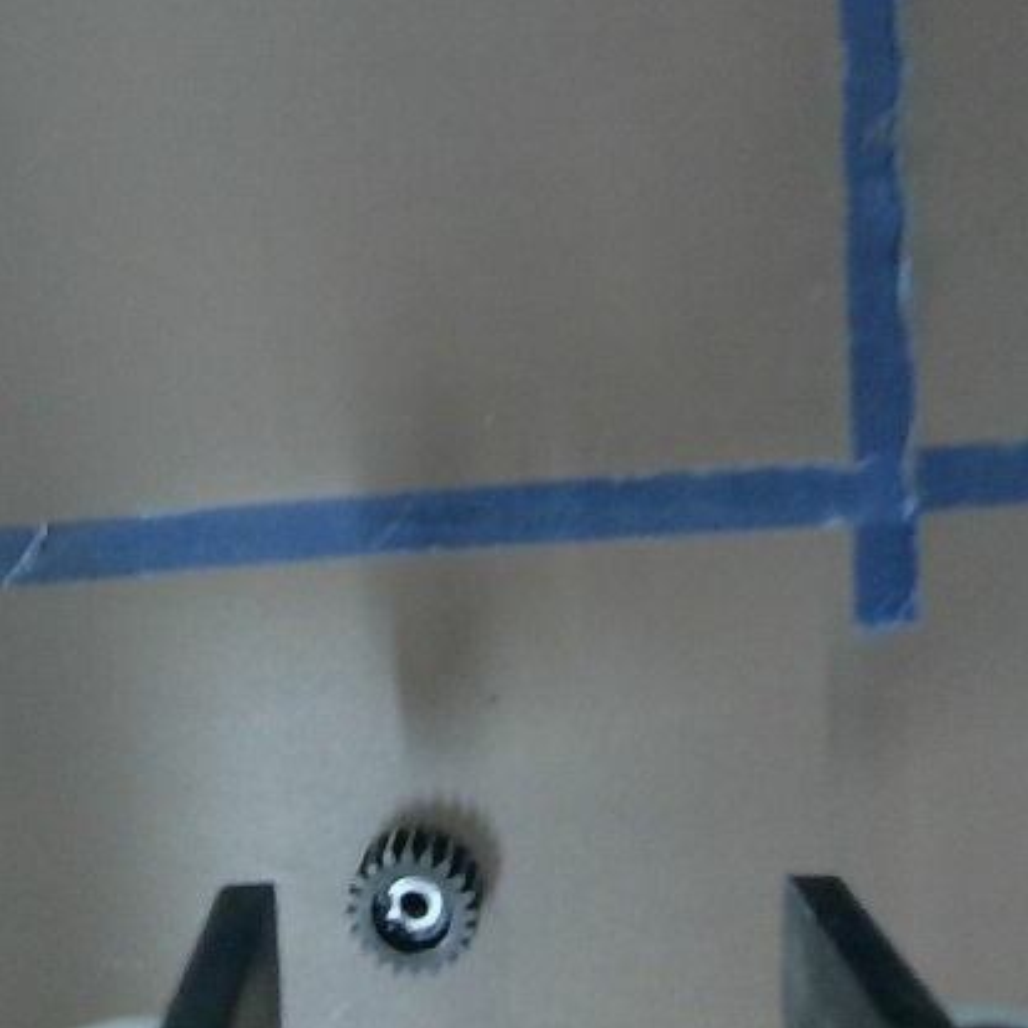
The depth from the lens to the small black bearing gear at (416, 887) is 19 cm.
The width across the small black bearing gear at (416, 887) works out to 2 cm.
